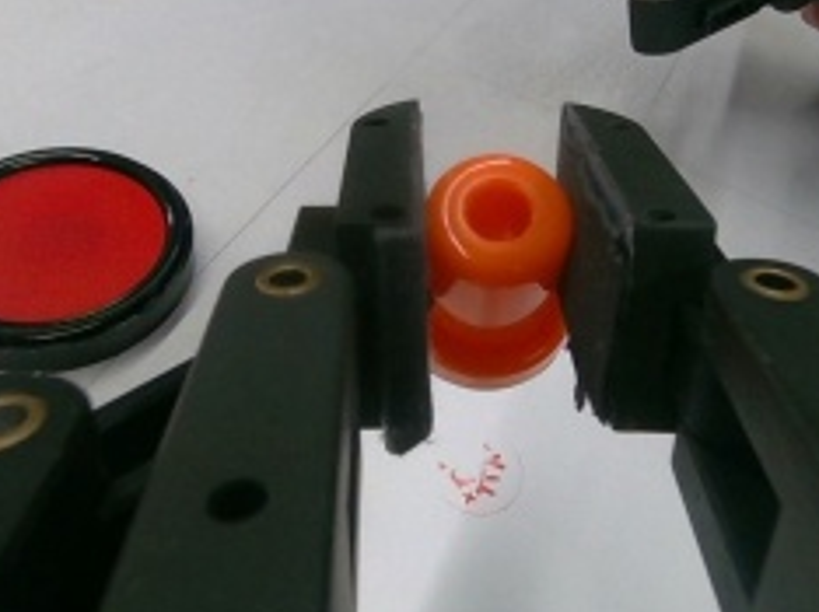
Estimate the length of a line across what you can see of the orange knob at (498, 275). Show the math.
Real span ≈ 3.1 cm
Edge pixels: (498, 155), (498, 386)
Span in the image = 386 − 155 = 231 px
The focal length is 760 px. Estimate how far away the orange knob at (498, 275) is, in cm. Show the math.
Depth = focal length × real span ÷ span in the image = 760 × 3.1 ÷ 231 = 10.2 cm
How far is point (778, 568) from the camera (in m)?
0.059
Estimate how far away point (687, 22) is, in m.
0.222
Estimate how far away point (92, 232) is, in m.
0.201
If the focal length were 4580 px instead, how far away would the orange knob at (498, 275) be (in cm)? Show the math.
Depth = focal length × real span ÷ span in the image = 4580 × 3.1 ÷ 231 = 61.5 cm
